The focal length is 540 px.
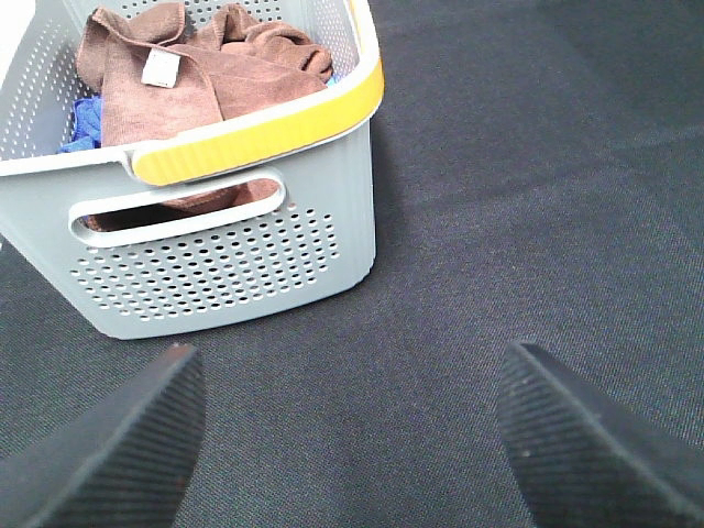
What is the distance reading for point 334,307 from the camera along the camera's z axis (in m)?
0.43

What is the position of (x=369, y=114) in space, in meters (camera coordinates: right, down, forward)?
(0.011, -0.069, 0.300)

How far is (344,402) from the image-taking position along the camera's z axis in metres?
0.38

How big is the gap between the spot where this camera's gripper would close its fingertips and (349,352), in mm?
285

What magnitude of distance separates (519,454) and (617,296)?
1.118ft

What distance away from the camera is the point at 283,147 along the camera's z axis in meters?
0.28

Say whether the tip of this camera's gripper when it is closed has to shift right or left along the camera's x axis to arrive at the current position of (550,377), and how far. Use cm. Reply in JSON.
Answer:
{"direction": "right", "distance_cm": 3.6}

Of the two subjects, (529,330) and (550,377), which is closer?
(550,377)

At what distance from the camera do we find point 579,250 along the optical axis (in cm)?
43.8

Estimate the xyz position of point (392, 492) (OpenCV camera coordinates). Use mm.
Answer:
(26, 156, 337)

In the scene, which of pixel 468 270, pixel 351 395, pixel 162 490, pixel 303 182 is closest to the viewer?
pixel 162 490

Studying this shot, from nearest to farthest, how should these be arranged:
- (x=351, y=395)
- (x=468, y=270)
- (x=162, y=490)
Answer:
1. (x=162, y=490)
2. (x=351, y=395)
3. (x=468, y=270)

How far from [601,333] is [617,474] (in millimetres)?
348

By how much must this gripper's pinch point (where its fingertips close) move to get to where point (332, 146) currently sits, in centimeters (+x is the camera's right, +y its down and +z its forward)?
(-1.0, -8.5, 18.7)

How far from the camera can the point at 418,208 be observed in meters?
0.49

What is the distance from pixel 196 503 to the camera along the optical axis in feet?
1.13

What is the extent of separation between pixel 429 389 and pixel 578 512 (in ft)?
0.97

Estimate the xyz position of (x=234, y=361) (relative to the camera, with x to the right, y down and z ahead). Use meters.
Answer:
(-0.086, 0.091, 0.406)

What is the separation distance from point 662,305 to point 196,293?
336 millimetres

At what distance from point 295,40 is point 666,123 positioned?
14.56 inches

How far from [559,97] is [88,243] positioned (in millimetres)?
467

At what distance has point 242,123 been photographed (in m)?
0.27

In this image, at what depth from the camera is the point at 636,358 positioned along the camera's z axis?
376 mm

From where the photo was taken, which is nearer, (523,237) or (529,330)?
(529,330)

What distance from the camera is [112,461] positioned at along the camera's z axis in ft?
0.25

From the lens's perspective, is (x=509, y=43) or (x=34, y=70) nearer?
(x=34, y=70)

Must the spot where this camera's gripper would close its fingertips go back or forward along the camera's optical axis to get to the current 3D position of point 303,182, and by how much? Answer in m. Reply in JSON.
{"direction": "forward", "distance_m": 0.199}
